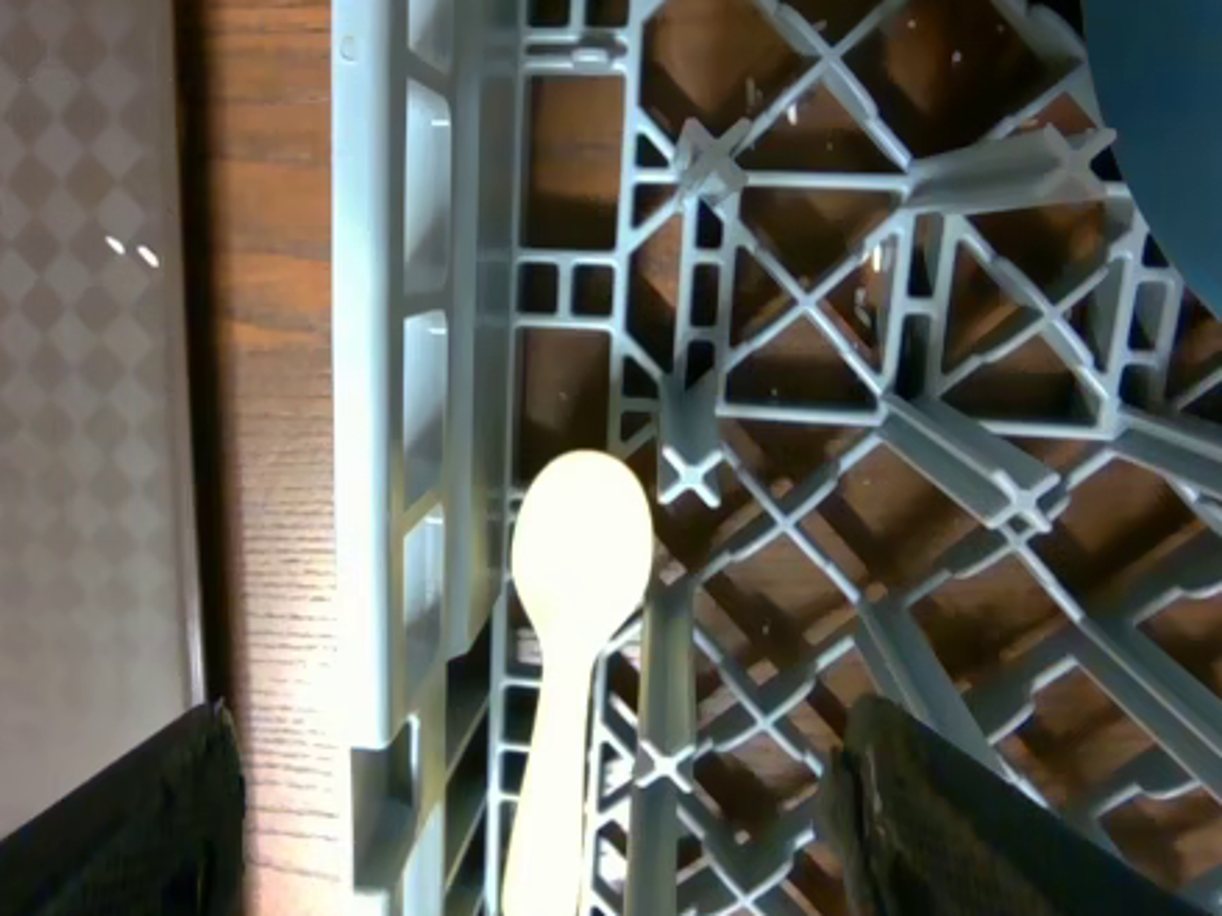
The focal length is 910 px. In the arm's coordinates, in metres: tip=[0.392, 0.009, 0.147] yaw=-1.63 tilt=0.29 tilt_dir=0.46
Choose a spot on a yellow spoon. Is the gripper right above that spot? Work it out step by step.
Yellow spoon: at (583, 538)
Where the gripper would land: (597, 511)
Offset right in the image: about -0.004 m
Offset up in the image: about -0.007 m
Image right, in the arm's axes = (cos(yaw), sin(yaw)) = (cos(-1.63), sin(-1.63)) = (-0.059, -0.998)
Image up, in the arm's axes = (-sin(yaw), cos(yaw)) = (0.998, -0.059)
Move = offset right * image right + offset up * image up = -0.004 * (-0.059, -0.998) + (-0.007) * (0.998, -0.059) = (-0.007, 0.004) m
Goal = tip + move = (0.392, 0.009) + (-0.007, 0.004) = (0.385, 0.013) m
Distance to move = sqrt((-0.007)^2 + 0.004^2) = 0.008 m
Lined up (within 0.02 m)? 0.008 < 0.02, so yes
